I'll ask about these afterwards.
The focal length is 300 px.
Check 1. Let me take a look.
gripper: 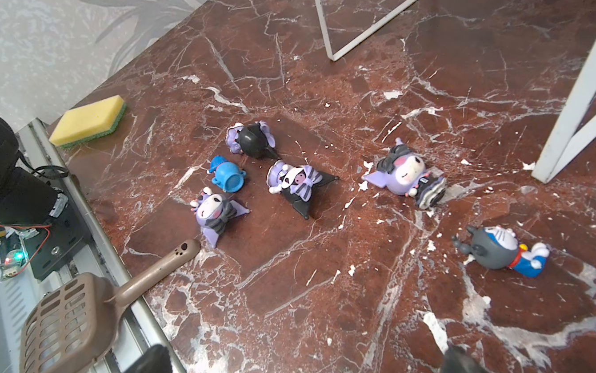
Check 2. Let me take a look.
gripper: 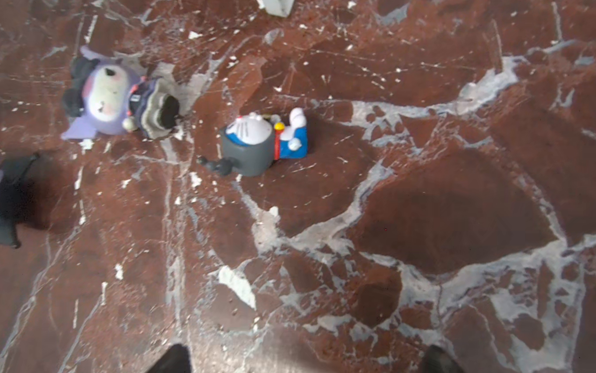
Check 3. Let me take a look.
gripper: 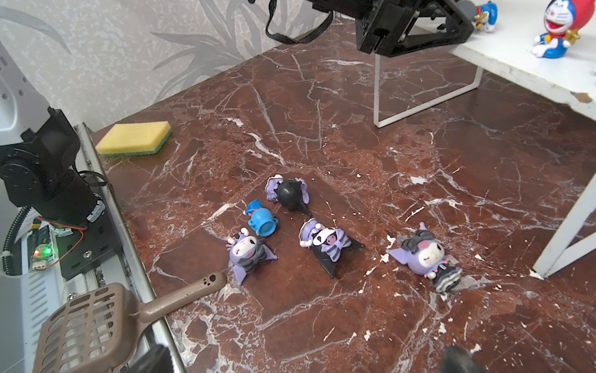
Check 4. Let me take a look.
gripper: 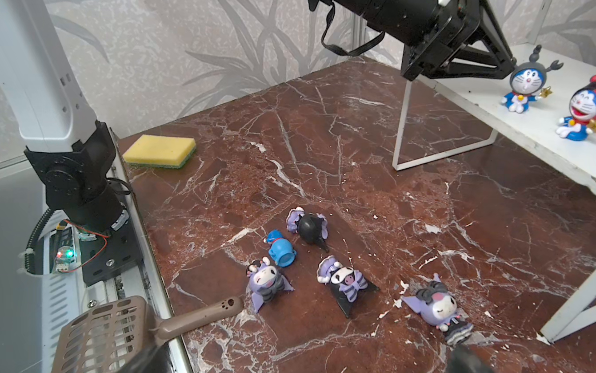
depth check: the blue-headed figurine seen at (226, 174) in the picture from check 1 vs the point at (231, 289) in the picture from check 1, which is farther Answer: blue-headed figurine seen at (226, 174) in the picture from check 1
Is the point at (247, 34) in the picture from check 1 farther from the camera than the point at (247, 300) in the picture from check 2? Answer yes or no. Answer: yes
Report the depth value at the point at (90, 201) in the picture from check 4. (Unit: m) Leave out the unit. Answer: 0.402
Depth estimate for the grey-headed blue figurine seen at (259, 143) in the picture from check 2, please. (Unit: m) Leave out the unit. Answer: 0.144
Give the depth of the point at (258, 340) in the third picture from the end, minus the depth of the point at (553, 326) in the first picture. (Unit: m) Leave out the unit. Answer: -0.039
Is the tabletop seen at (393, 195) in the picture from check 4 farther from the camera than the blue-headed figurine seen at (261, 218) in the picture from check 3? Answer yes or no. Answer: yes
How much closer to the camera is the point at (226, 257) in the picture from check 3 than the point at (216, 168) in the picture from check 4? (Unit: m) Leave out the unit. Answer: 0.189
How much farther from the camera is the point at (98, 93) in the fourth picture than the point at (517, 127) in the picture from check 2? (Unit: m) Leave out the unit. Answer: 0.506
